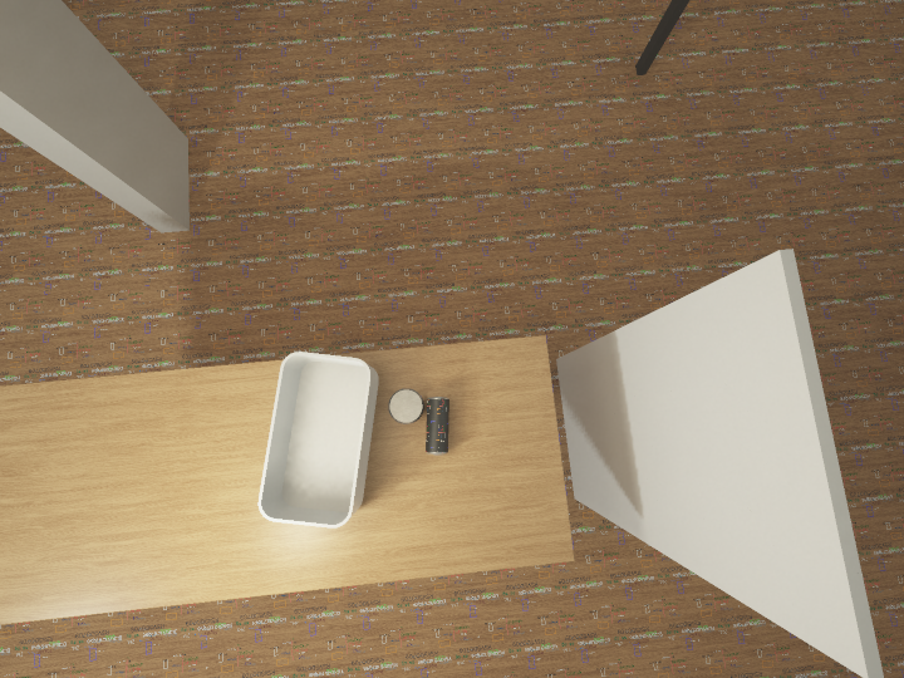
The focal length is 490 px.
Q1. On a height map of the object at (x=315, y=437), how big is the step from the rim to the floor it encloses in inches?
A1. 5.3 inches.

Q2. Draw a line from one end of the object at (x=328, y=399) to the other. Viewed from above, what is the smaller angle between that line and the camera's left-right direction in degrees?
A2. 84 deg.

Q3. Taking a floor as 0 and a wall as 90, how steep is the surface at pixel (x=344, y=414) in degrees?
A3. 0 deg.

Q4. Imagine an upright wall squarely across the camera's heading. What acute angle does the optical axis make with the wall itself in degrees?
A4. 9 deg.

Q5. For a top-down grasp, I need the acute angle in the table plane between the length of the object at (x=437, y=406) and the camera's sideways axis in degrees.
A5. 88 deg.

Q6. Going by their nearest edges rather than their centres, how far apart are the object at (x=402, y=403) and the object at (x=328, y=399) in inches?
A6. 1.3 inches.

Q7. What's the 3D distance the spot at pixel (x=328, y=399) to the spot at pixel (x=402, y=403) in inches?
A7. 7.3 inches.

